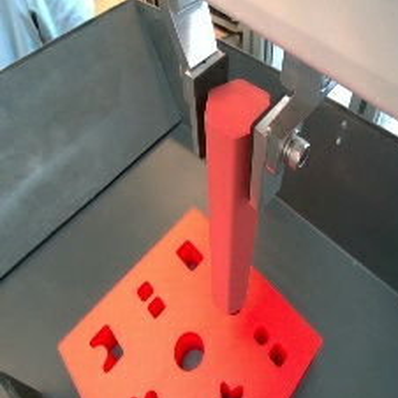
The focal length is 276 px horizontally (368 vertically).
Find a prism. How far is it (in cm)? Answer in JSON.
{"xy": [233, 194], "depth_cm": 13.8}
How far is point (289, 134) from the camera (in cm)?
11.0
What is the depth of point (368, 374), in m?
0.348
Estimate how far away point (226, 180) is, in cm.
13.5
